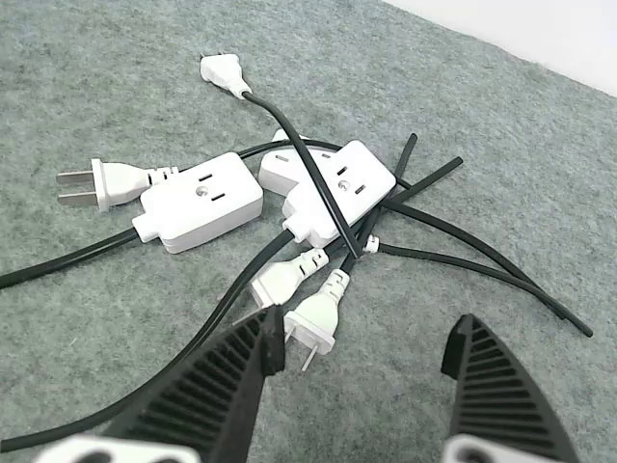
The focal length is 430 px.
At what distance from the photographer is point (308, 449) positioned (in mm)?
173

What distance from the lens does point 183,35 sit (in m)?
0.29

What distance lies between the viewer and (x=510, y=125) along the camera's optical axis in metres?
0.34

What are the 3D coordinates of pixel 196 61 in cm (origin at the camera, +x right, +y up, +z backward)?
(-7.8, 11.0, -28.0)

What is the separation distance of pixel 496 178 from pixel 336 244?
0.473 feet

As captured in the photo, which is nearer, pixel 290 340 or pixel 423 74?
pixel 290 340

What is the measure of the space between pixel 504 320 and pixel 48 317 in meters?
0.21

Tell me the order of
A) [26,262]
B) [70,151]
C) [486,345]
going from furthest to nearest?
[70,151] → [26,262] → [486,345]

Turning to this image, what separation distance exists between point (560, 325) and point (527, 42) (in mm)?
284

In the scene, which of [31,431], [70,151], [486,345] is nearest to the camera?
[486,345]

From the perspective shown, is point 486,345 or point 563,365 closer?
point 486,345

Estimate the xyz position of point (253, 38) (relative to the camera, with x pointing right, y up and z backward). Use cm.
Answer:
(-4.6, 13.8, -31.0)

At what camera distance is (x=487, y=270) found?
239 millimetres

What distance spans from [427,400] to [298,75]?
22.1 cm

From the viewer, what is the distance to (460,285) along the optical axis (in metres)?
0.24

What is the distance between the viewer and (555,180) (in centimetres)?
31.3

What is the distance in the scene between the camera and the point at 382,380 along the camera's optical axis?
19.6 cm

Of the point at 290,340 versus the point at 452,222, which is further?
the point at 452,222

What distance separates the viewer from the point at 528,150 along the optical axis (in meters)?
0.33

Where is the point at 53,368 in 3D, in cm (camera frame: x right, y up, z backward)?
(-9.9, -5.1, -16.4)

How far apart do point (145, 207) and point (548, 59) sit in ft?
1.29

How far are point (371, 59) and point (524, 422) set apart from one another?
306 mm

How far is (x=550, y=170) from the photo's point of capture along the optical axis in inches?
12.57
